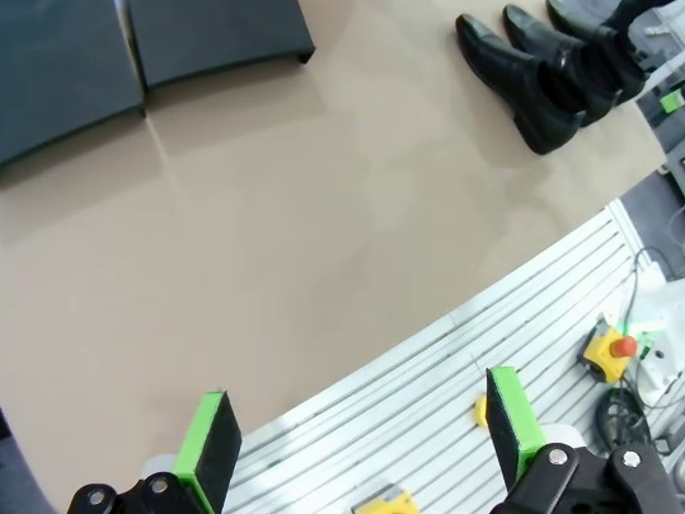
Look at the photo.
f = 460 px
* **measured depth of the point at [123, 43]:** 45.0 centimetres
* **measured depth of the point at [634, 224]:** 194.9 centimetres
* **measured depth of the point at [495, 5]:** 75.9 centimetres
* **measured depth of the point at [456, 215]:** 60.3 centimetres
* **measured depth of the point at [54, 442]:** 39.7 centimetres
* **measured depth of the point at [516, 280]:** 76.6 centimetres
